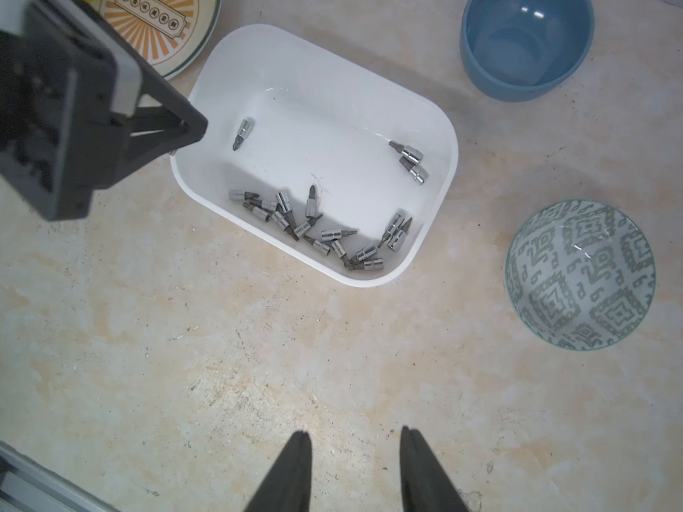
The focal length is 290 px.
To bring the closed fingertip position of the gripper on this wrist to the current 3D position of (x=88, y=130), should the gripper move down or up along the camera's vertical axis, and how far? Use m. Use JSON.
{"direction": "up", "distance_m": 0.099}

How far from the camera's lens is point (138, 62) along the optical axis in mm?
136

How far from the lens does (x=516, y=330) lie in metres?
0.280

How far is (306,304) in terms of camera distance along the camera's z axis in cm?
31.4

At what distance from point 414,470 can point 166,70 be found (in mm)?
440

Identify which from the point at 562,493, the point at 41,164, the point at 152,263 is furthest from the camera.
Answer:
the point at 152,263

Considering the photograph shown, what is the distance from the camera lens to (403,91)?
262 millimetres

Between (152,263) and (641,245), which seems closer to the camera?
(641,245)

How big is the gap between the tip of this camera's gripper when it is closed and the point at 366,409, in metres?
0.225

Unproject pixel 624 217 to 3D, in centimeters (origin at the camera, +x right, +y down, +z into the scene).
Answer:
(23.5, -3.0, 22.7)

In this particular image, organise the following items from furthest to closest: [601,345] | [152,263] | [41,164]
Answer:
1. [152,263]
2. [601,345]
3. [41,164]

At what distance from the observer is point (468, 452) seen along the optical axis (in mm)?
276

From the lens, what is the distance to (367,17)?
333mm

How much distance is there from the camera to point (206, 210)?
13.42 inches

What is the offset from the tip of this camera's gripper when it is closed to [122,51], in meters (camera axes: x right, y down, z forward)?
(-0.097, -0.135, 0.037)

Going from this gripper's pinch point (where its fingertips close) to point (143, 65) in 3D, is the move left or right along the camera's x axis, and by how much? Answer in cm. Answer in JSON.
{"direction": "left", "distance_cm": 9.4}

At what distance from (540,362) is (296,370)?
0.826ft

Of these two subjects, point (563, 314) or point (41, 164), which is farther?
point (563, 314)

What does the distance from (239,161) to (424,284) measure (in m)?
0.245

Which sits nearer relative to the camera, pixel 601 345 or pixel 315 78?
pixel 601 345

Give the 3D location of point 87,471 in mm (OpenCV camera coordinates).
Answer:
(-290, 231, 333)

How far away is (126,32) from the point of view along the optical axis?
0.367 meters

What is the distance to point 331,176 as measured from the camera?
0.323 meters

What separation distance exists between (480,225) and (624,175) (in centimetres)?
14.9

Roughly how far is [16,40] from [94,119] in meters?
0.030

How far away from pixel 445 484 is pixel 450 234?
26.0 centimetres

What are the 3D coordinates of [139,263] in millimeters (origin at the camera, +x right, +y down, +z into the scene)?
(-233, 9, 347)
